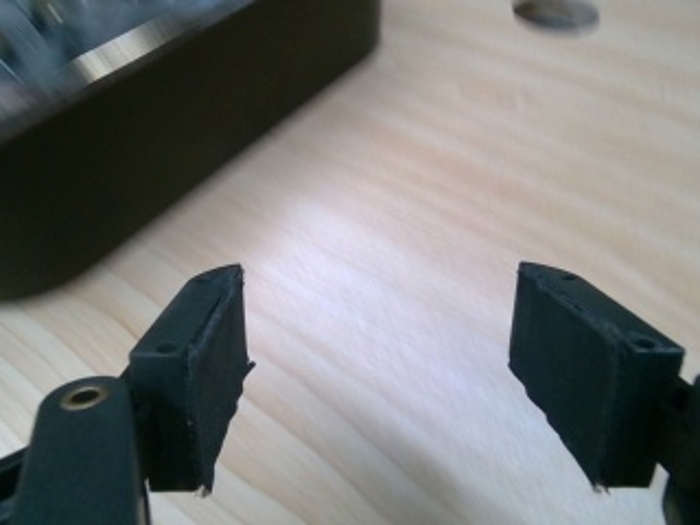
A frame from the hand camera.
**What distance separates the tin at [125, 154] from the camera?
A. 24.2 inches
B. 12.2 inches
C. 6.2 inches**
C.

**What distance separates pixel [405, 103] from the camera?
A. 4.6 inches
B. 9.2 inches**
B.

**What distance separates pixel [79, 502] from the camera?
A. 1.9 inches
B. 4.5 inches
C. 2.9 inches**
A.

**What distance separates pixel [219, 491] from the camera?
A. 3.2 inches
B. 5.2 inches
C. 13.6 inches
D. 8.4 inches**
B.

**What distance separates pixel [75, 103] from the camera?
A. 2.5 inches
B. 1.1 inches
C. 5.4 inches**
C.

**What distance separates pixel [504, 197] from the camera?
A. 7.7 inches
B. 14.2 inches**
A.

